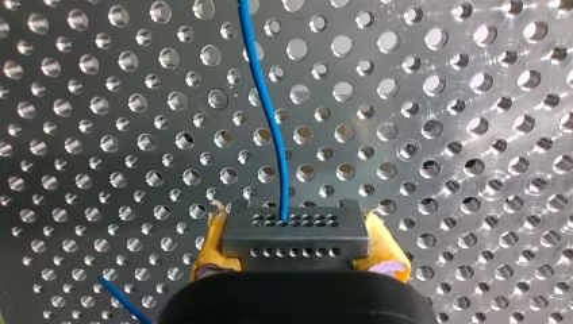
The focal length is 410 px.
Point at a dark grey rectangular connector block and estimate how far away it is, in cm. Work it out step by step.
Position in the image: (312, 242)
Endpoints: (223, 237), (366, 234)
Size in pixels = sqrt((366 - 223)**2 + (237 - 234)**2) = 143 px
Actual size ~ 4.0 cm
Depth = focal length * actual size / size in pixels = 410 * 4.0 / 143 = 11.5 cm
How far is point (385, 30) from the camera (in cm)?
17.7
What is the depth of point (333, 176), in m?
0.205
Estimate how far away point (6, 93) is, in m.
0.206
